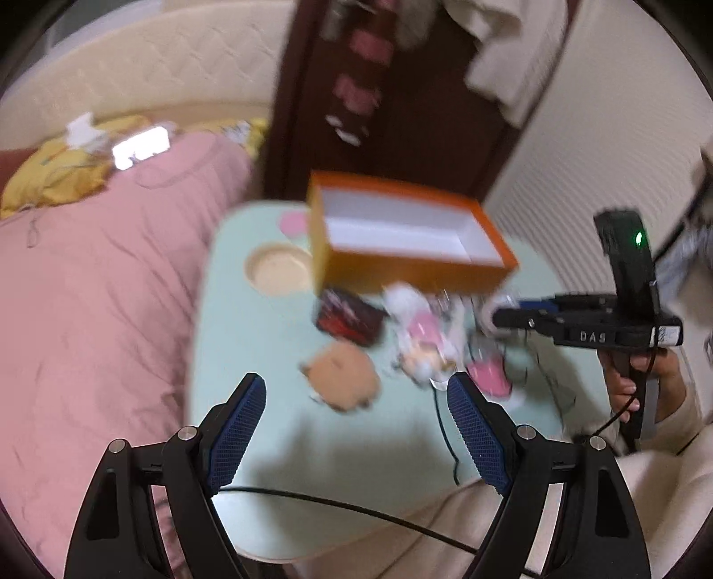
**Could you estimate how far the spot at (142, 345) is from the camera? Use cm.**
25.8 cm.

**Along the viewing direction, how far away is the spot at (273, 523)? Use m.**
0.133 m.

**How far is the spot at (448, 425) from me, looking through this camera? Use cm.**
21.3 cm.

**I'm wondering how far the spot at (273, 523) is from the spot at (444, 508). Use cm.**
13.0 cm.

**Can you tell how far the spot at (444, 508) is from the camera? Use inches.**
6.4 in.

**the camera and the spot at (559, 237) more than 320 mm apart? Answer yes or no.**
Yes.

